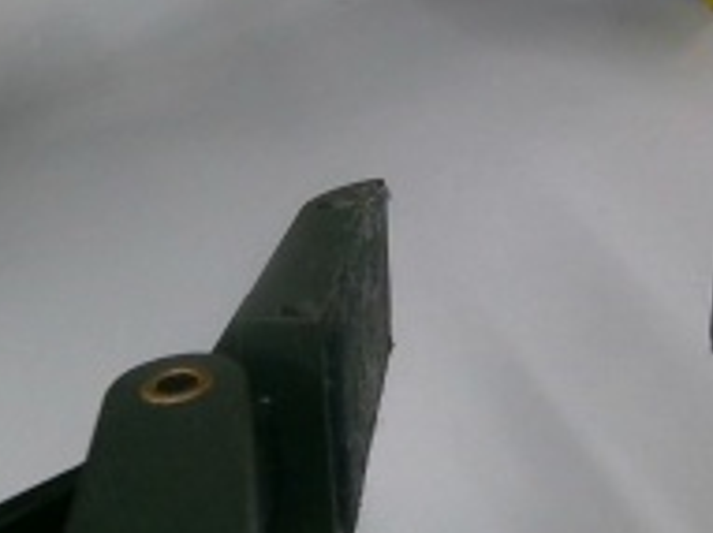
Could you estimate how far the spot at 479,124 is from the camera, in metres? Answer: 0.217
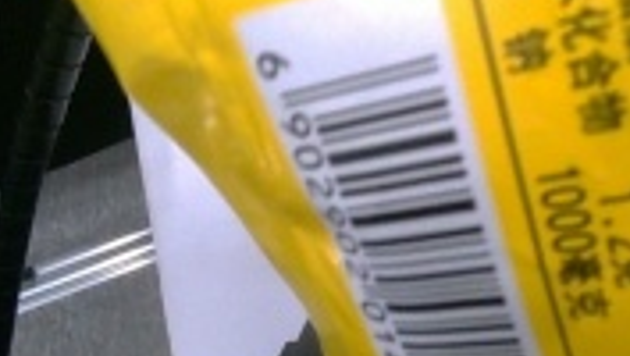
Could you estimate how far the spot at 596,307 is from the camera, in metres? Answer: 0.049
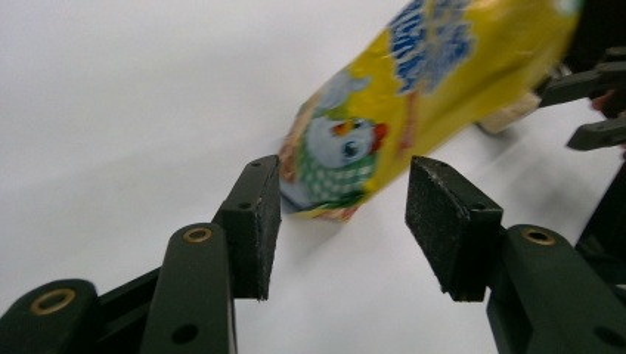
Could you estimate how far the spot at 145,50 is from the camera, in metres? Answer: 0.224
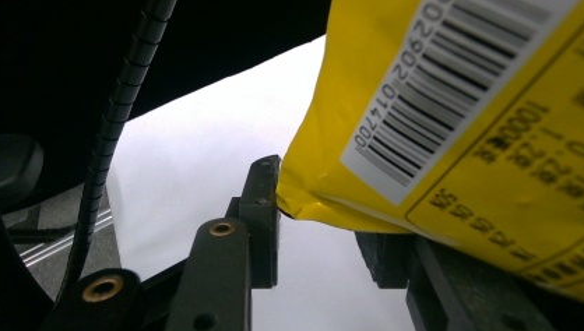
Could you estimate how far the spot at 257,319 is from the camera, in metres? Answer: 0.197
